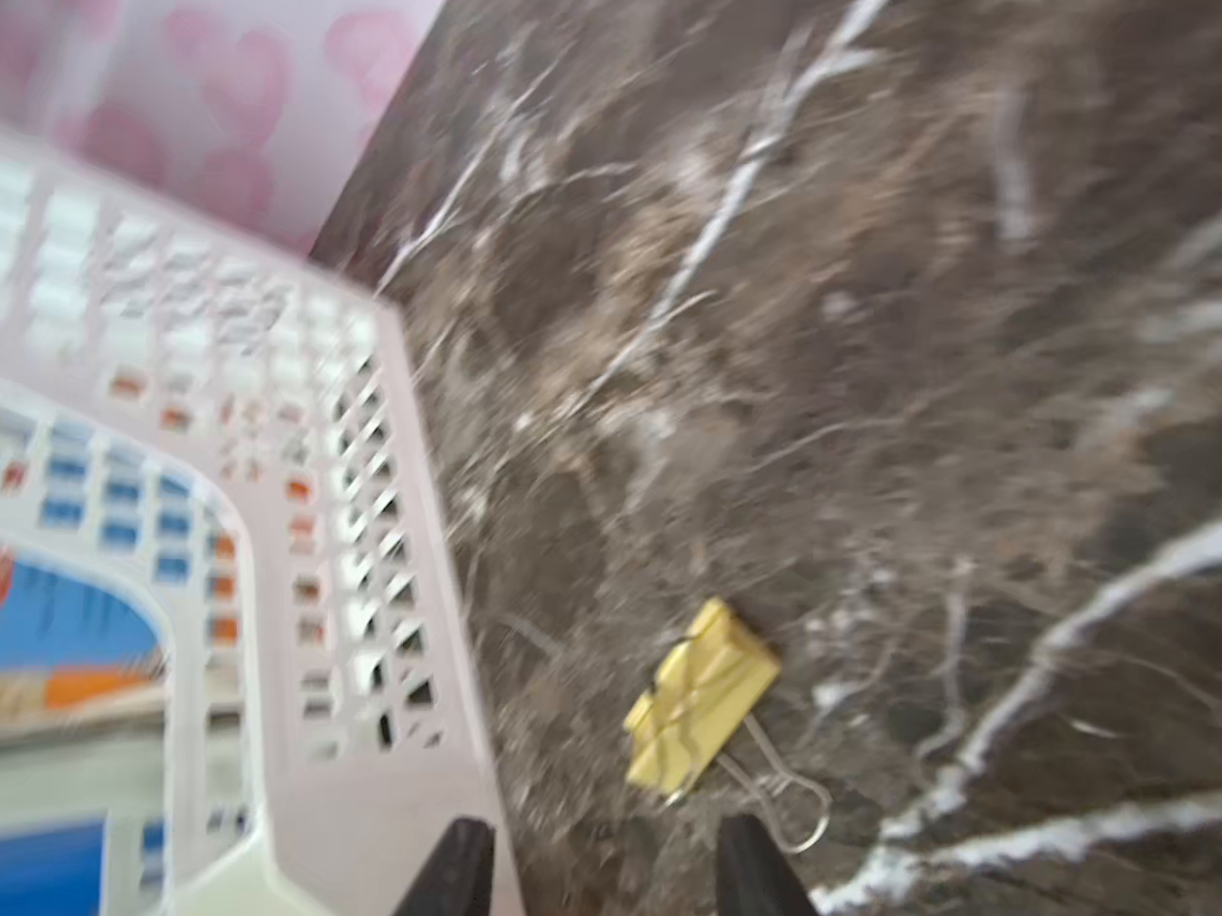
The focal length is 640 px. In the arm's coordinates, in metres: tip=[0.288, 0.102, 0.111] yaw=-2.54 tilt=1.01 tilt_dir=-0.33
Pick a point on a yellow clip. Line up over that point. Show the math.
Yellow clip: at (717, 669)
Going straight down, the gripper lands at: (865, 790)
Gap right in the picture ≈ -0.028 m
Gap up in the picture ≈ 0.028 m
Picture right, in the arm's axes = (cos(yaw), sin(yaw)) = (cos(-2.54), sin(-2.54)) = (-0.824, -0.566)
Picture up, in the arm's axes = (-sin(yaw), cos(yaw)) = (0.566, -0.824)
Move = gap right × picture right + gap up × picture up = -0.028 × (-0.824, -0.566) + 0.028 × (0.566, -0.824) = (0.039, -0.007) m
Target = tip + move = (0.288, 0.102) + (0.039, -0.007) = (0.327, 0.095) m
Length of the move = √(0.039² + (-0.007)²) = 0.040 m
Lined up already (within 0.02 m)? 0.040 ≥ 0.02, so no
